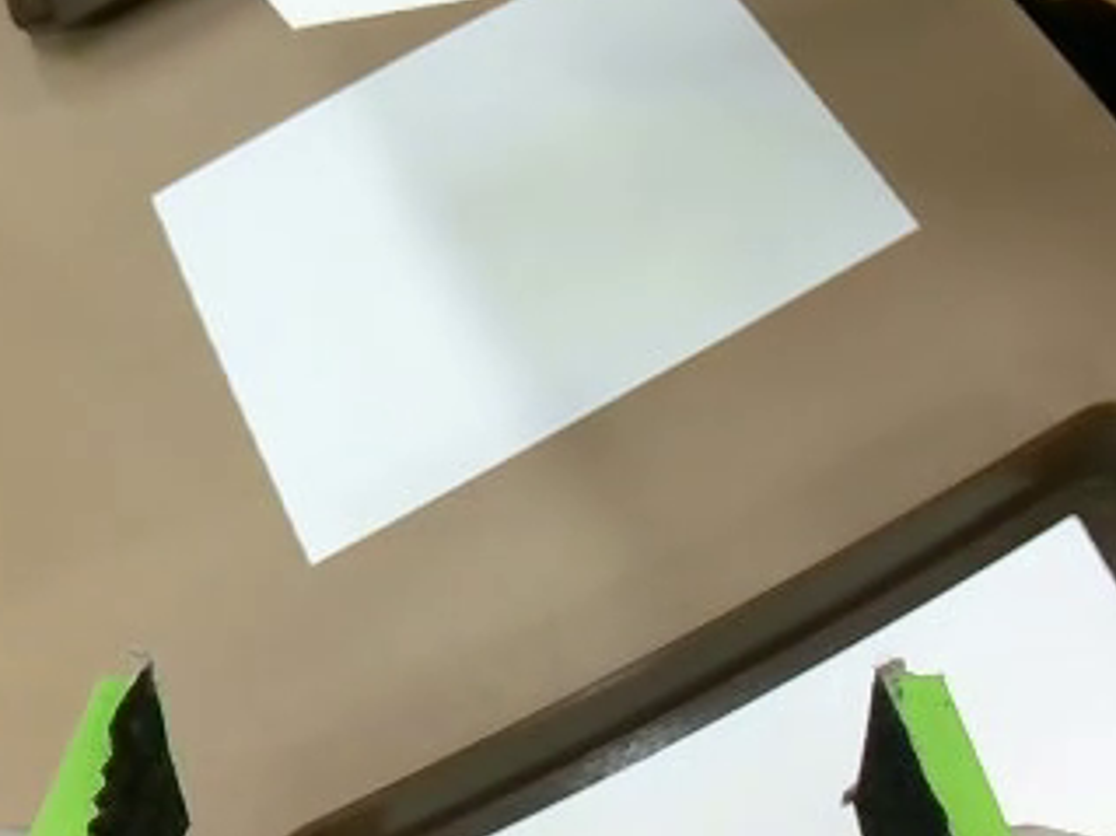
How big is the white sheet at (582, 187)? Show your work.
True span ≈ 25.8 cm
Endpoints: (232, 380), (796, 70)
Span in the image = √((796 − 232)² + (380 − 70)²) = 644 px
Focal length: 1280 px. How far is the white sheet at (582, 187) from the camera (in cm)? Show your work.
Depth = focal length × true span / span in the image = 1280 × 25.8 / 644 = 51.3 cm
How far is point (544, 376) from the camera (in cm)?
47.2
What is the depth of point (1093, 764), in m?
0.37
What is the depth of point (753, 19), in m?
0.51
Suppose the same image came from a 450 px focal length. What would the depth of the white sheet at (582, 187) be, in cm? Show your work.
Depth = focal length × true span / span in the image = 450 × 25.8 / 644 = 18.0 cm
